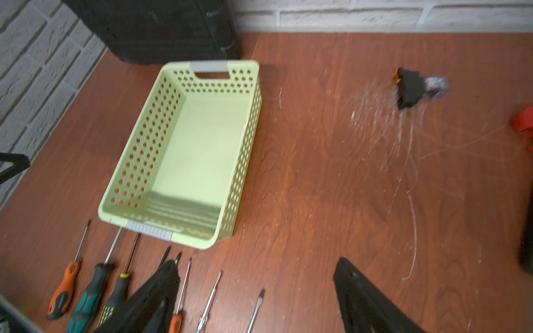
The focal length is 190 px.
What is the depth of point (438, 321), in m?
0.229
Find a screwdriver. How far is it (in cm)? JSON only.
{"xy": [62, 297], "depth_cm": 33.5}
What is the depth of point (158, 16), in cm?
35.3
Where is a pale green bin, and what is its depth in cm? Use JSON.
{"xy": [175, 190], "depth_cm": 37.2}
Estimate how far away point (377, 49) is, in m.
0.385
